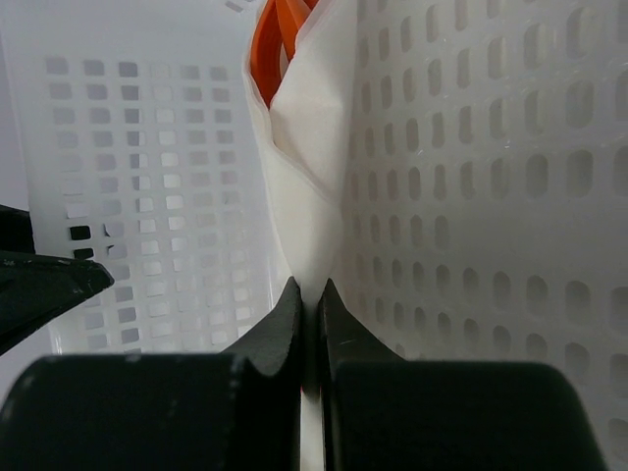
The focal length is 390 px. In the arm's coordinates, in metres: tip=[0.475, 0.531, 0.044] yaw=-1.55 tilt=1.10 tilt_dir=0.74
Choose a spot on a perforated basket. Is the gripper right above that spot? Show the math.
Perforated basket: at (471, 196)
Spot straight below the gripper: (364, 264)
Error right in the picture ≈ 0.051 m
Error up in the picture ≈ 0.031 m
Picture right, in the arm's axes = (cos(yaw), sin(yaw)) = (cos(-1.55), sin(-1.55)) = (0.021, -1.000)
Picture up, in the arm's axes = (-sin(yaw), cos(yaw)) = (1.000, 0.021)
Move = error right × picture right + error up × picture up = 0.051 × (0.021, -1.000) + 0.031 × (1.000, 0.021) = (0.032, -0.050) m
Target = tip + move = (0.475, 0.531) + (0.032, -0.050) = (0.507, 0.481) m
Distance to move = √(0.032² + (-0.050)²) = 0.059 m
Lined up (within 0.02 m)? 0.059 ≥ 0.02, so no
